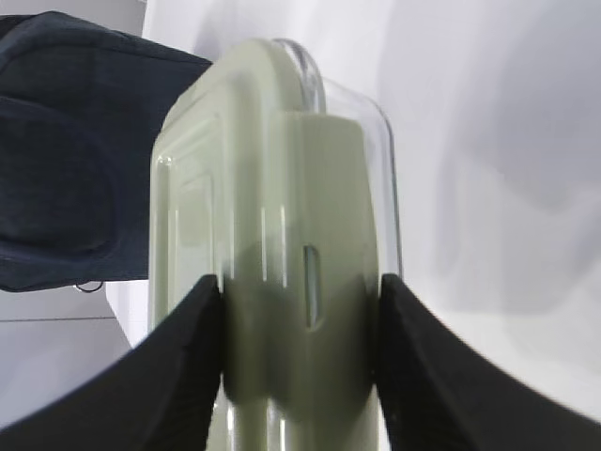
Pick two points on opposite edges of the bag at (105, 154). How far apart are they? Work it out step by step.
Actual size ≈ 19.9 cm
Opposite edges: (105, 29), (105, 280)
Size in the image = 280 − 29 = 251 px
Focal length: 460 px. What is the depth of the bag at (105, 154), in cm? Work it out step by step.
Distance = focal length × actual size / size in the image = 460 × 19.9 / 251 = 36.5 cm
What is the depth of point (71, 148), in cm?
34.1
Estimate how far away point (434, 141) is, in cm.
21.8
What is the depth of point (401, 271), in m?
0.229
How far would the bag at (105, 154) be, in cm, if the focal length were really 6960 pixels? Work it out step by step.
Distance = focal length × actual size / size in the image = 6960 × 19.9 / 251 = 551.8 cm
